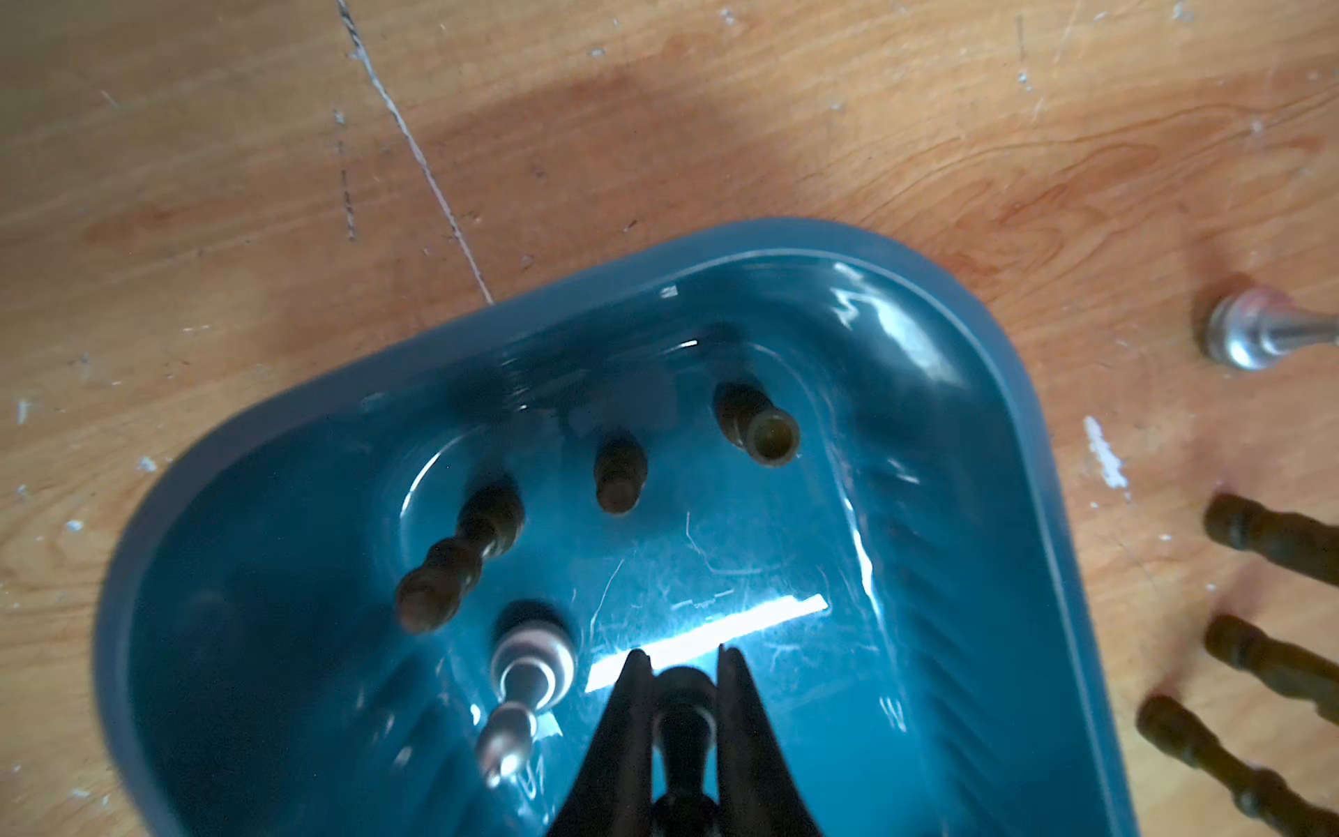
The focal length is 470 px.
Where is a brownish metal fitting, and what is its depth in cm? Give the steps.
Position in the image: (434, 588)
Edge pixels: (437, 542), (479, 577)
Size in the image = √((479 − 437)² + (577 − 542)²) = 55 px
Real size ≈ 1.2 cm
Distance = focal length × real size ÷ size in the image = 470 × 1.2 ÷ 55 = 10.3 cm
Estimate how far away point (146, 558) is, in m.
0.071
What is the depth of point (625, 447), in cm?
13.5
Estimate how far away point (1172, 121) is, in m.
0.140
